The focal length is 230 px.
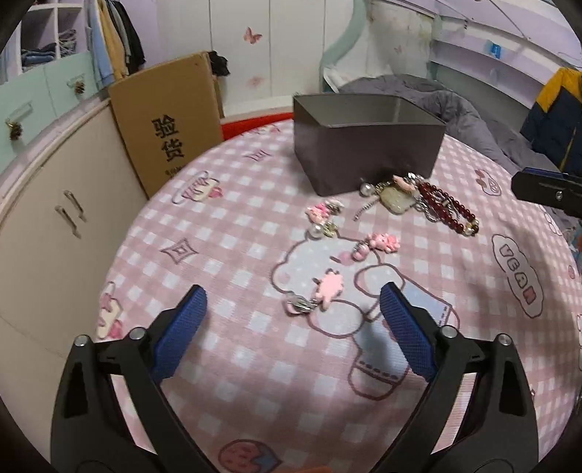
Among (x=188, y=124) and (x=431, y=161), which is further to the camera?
(x=188, y=124)

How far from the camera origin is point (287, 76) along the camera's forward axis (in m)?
1.346

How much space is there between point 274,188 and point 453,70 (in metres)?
2.260

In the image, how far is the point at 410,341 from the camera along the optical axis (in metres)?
0.077

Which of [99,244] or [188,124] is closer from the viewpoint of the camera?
[99,244]

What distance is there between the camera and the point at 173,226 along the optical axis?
0.181 meters

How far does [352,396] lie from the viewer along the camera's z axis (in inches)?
3.83

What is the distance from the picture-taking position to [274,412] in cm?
9.3

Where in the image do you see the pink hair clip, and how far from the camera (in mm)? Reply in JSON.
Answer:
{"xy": [321, 292], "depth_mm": 140}

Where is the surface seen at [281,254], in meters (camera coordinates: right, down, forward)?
(-0.007, 0.013, 0.161)

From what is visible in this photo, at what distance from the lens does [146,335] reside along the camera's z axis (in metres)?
0.066

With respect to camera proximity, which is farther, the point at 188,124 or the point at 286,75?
the point at 286,75

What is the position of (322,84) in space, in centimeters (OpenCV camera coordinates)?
(23.2, -112.7, 141.3)

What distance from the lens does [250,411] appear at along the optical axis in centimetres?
9.3

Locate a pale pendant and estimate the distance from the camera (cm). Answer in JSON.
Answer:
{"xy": [394, 201], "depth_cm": 18.5}

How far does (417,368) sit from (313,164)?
0.170 meters

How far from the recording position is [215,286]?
145 millimetres

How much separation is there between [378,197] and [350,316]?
0.118 metres

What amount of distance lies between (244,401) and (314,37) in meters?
1.827
